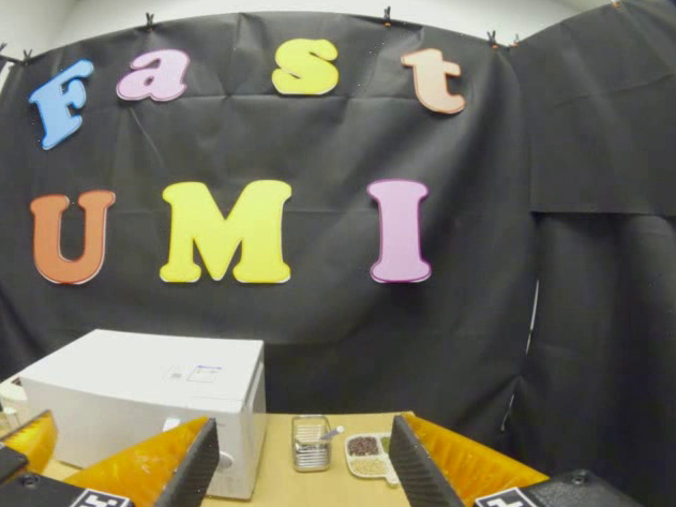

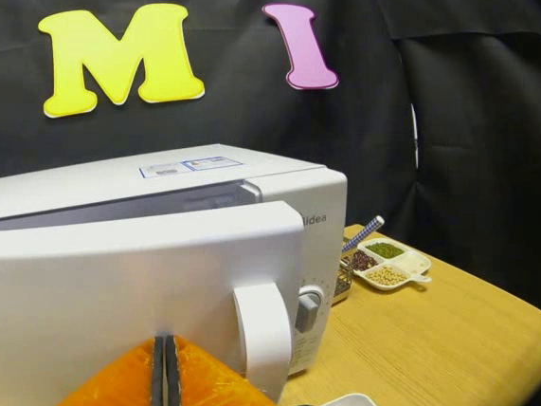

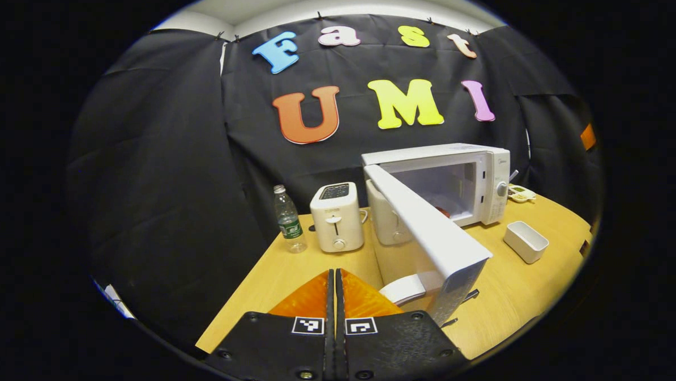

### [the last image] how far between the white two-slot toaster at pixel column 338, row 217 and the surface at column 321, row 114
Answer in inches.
Around 22.1 inches.

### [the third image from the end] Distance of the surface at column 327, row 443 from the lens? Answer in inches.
Around 22.9 inches.

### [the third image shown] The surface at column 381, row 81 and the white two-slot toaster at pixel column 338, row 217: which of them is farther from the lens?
The surface at column 381, row 81.

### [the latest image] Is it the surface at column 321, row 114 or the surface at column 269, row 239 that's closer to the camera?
The surface at column 321, row 114.

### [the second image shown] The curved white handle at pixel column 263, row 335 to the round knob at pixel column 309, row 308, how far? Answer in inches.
Around 3.8 inches.

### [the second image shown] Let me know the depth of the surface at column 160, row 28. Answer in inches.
Around 21.6 inches.

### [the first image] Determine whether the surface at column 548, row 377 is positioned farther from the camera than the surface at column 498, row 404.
No.

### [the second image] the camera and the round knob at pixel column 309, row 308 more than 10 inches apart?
No.

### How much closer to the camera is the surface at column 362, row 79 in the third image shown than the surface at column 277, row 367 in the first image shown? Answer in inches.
7.4 inches.

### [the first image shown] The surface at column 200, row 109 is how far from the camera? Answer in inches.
Around 34.0 inches.

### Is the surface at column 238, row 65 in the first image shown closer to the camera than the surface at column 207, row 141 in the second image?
No.

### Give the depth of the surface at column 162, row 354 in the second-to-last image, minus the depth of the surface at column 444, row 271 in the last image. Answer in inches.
1.4 inches.

